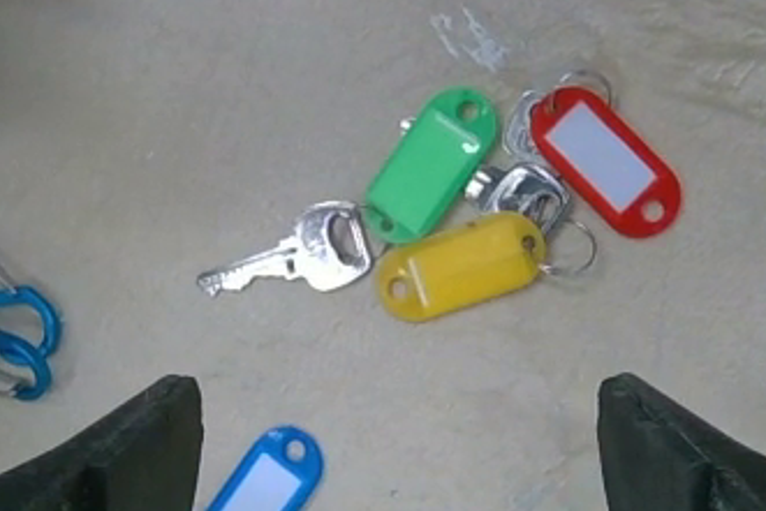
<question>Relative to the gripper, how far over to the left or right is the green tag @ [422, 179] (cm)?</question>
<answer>right: 0.6 cm</answer>
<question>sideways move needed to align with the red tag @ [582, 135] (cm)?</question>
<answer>right: 5.0 cm</answer>
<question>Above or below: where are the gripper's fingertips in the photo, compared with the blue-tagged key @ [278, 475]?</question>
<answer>above</answer>
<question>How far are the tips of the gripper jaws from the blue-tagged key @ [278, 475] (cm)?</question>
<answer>12.6 cm</answer>
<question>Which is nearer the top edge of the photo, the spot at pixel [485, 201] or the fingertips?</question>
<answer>the spot at pixel [485, 201]</answer>
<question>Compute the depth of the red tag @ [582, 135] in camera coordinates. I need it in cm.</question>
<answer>25.0 cm</answer>
